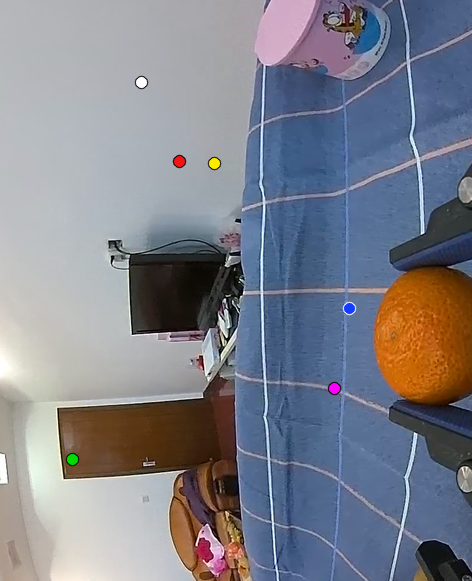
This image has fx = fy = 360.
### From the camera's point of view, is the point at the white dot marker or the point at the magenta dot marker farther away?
the point at the white dot marker

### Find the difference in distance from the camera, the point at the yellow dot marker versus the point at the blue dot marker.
100.3 centimetres

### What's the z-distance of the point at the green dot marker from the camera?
363.4 centimetres

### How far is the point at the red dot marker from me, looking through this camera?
125.8 centimetres

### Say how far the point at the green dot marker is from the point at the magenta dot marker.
439.7 centimetres

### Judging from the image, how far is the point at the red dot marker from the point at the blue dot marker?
113.7 centimetres

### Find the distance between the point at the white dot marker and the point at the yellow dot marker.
45.2 centimetres

